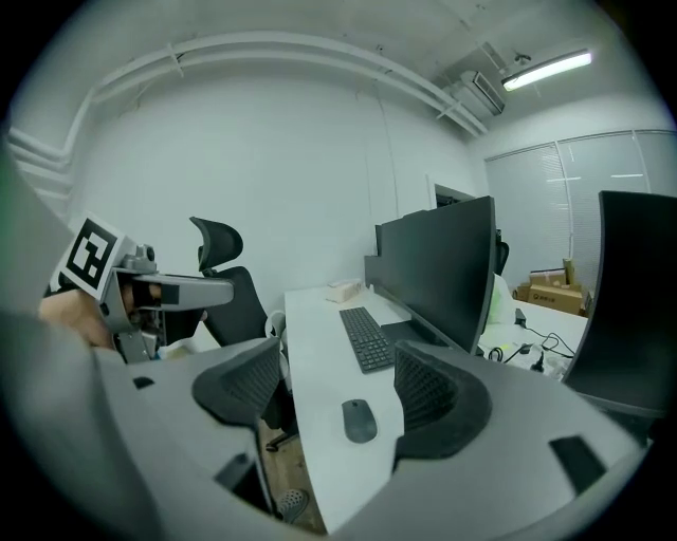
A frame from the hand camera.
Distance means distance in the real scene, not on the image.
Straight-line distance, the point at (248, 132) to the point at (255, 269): 116.7 cm.
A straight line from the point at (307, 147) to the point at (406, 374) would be 158.3 cm long.
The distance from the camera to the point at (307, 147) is 118.8 cm.
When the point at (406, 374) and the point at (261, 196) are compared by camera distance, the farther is the point at (261, 196).
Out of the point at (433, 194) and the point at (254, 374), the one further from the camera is the point at (433, 194).
